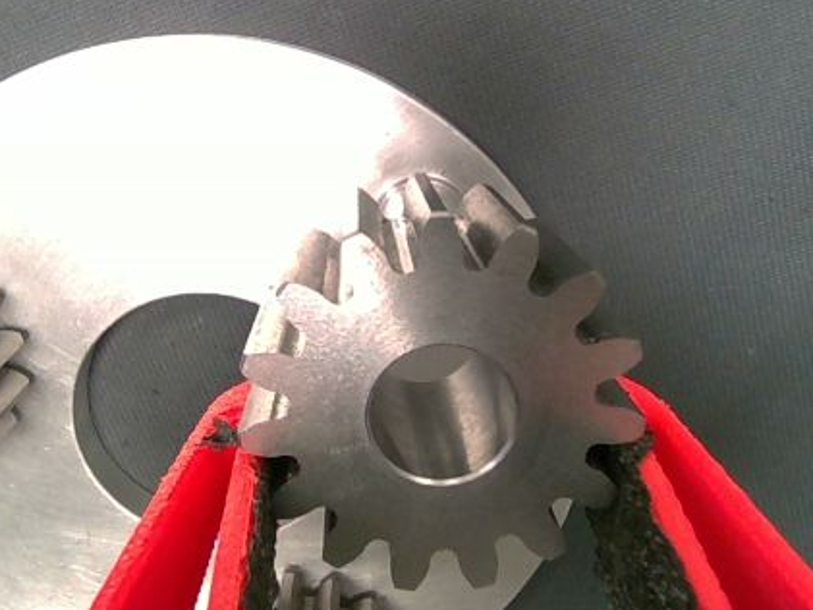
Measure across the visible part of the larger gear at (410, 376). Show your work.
Actual size: about 3.7 cm
Opposite edges: (287, 276), (562, 499)
Apparent size = sqrt((562 - 287)^2 + (499 - 276)^2) = 354 px
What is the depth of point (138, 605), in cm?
6.2
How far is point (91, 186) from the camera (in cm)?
12.4
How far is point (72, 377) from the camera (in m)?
0.134
